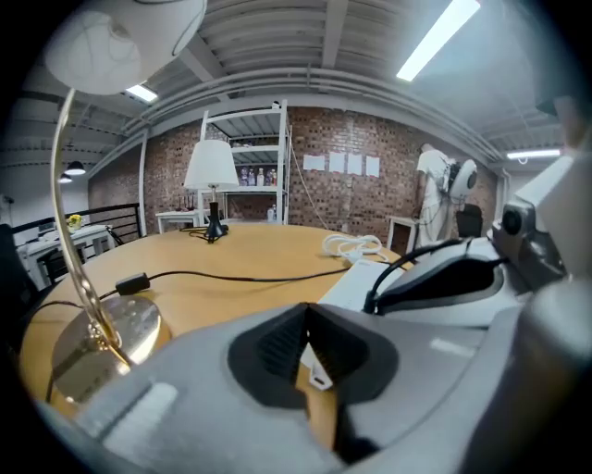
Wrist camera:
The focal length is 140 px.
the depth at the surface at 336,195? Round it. 182 cm
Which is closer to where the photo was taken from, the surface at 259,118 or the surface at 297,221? the surface at 259,118
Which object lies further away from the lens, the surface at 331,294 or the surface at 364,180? the surface at 364,180
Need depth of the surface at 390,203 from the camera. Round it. 181 cm
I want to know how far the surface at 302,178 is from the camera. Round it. 178 cm
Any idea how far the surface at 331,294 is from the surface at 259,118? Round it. 169 cm
